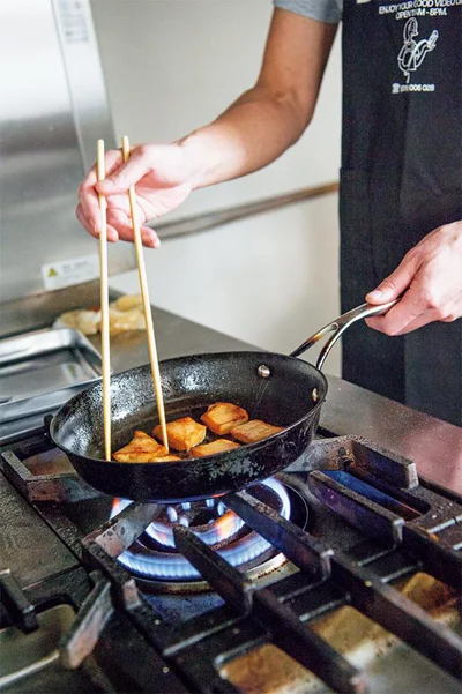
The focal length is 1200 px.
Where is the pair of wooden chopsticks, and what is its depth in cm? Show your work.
Pixel: (105, 304)
Edges: (110, 459), (124, 137)
Span in pixels = sqrt((124 - 110)^2 + (459 - 137)^2) = 322 px
Actual span: about 29.7 cm
Distance from the camera = focal length * actual span / span in pixels = 1200 * 29.7 / 322 = 110.7 cm
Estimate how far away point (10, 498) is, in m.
1.173
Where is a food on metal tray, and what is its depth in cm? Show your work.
Pixel: (117, 316)
Edges: (54, 323), (142, 312)
Span in pixels = sqrt((142 - 54)^2 + (323 - 312)^2) = 89 px
Actual span: about 12.1 cm
Distance from the camera = focal length * actual span / span in pixels = 1200 * 12.1 / 89 = 163.1 cm
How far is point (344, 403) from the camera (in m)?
1.305
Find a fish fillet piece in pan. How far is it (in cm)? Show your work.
Pixel: (143, 450)
Edges: (117, 450), (179, 459)
Span in pixels = sqrt((179 - 117)^2 + (459 - 450)^2) = 63 px
Actual span: about 6.0 cm
Distance from the camera = focal length * actual span / span in pixels = 1200 * 6.0 / 63 = 114.3 cm
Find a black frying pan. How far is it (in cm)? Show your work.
Pixel: (191, 397)
Edges: (71, 457), (392, 303)
Span in pixels = sqrt((392 - 71)^2 + (457 - 303)^2) = 356 px
Actual span: about 35.3 cm
Distance from the camera = focal length * actual span / span in pixels = 1200 * 35.3 / 356 = 119.0 cm
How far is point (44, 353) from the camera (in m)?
1.528
